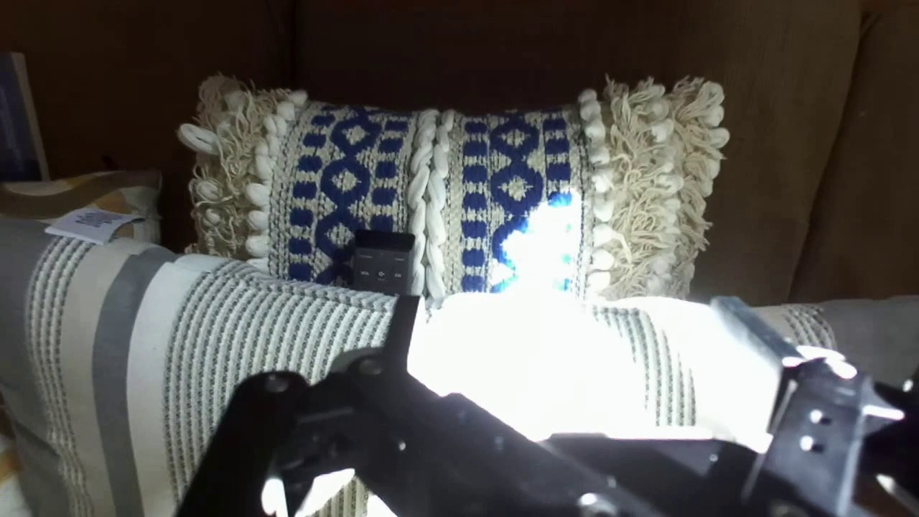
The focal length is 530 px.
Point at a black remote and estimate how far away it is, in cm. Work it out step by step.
Position in the image: (382, 265)
Endpoints: (348, 262), (413, 262)
Size in pixels = 413 − 348 = 65 px
Real size ≈ 5.0 cm
Depth = focal length × real size / size in pixels = 530 × 5.0 / 65 = 40.8 cm
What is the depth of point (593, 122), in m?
0.40
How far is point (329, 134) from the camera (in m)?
0.44
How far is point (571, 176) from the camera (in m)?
0.41
